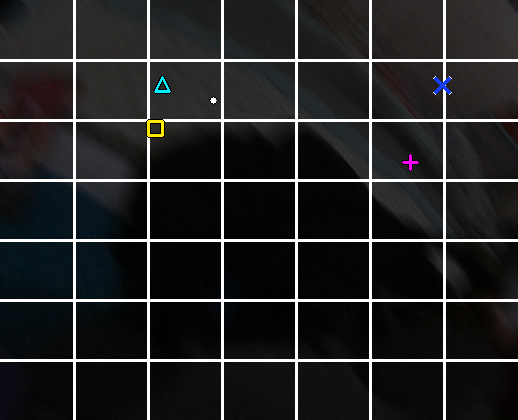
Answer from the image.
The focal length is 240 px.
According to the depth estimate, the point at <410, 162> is 62.5 centimetres from the camera.
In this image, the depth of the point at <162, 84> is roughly 21.6 centimetres.
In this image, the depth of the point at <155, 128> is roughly 18.6 centimetres.
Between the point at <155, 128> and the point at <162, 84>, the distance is 7.7 centimetres.
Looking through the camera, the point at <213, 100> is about 25.0 centimetres away.
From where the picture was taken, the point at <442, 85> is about 99.9 centimetres away.
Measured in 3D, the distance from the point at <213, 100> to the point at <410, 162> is 62.7 centimetres.
